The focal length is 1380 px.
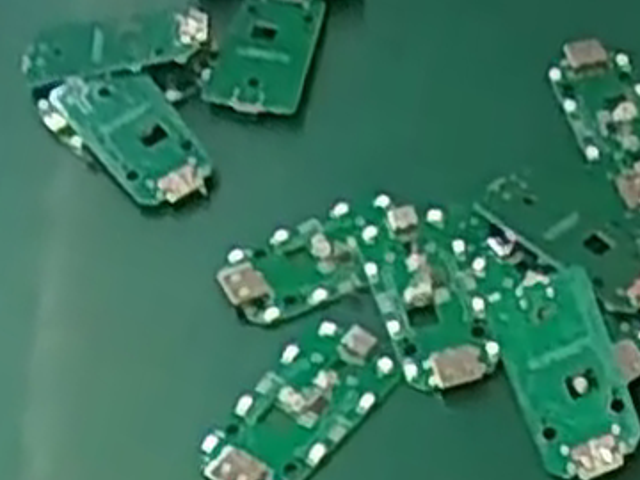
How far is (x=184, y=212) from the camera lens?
446 millimetres

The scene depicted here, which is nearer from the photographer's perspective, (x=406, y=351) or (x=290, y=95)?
(x=406, y=351)

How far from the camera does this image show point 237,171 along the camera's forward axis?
0.46 m

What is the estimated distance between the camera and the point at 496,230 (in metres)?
0.42

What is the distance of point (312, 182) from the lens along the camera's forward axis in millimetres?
451

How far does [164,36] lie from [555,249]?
0.523 ft

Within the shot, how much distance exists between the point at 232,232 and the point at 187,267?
0.02 meters

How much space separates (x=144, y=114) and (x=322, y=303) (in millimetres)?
97

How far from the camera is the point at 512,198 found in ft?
1.40

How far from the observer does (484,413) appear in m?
0.39

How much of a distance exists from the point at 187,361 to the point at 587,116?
0.528 feet

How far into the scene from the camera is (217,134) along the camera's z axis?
0.47m

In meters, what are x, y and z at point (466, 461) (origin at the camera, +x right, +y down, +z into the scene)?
(0.041, 0.062, 0.386)

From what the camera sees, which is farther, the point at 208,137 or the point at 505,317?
the point at 208,137

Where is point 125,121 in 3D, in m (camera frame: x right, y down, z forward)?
(-0.064, -0.039, 0.463)

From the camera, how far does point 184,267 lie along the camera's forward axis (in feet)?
1.41

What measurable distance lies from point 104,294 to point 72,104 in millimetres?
79

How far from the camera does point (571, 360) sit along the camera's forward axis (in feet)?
1.28

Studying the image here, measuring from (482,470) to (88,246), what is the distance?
144mm

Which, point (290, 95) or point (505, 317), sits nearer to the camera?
point (505, 317)

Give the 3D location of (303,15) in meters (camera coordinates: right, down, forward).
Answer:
(-0.006, -0.080, 0.494)
